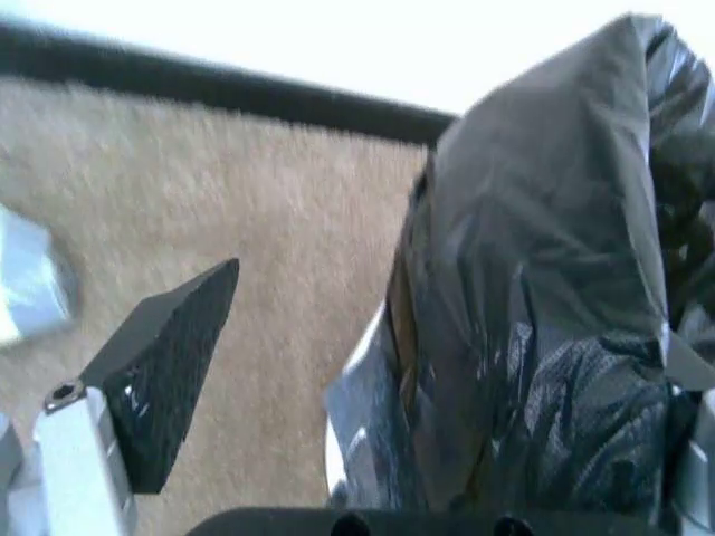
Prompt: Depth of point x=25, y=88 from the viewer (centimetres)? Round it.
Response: 37 cm

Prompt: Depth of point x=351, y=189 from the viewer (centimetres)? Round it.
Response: 47 cm

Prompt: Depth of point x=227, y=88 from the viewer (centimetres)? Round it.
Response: 42 cm

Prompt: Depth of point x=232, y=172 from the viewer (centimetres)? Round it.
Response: 42 cm

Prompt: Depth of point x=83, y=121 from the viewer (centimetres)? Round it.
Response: 38 cm

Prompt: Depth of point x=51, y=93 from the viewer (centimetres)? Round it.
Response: 37 cm

